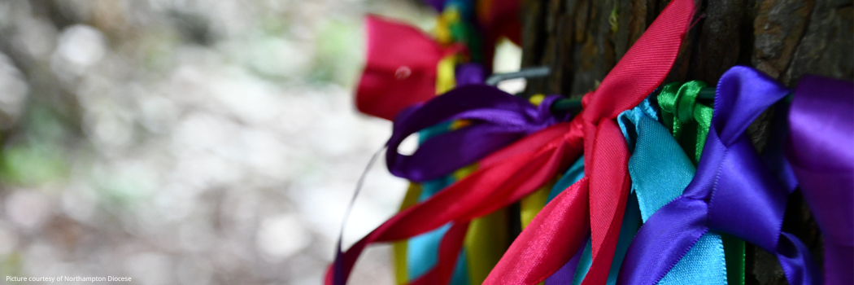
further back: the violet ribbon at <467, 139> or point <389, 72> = point <389, 72>
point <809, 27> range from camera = 240 mm
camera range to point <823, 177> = 217 mm
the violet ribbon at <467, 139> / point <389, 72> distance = 152 mm
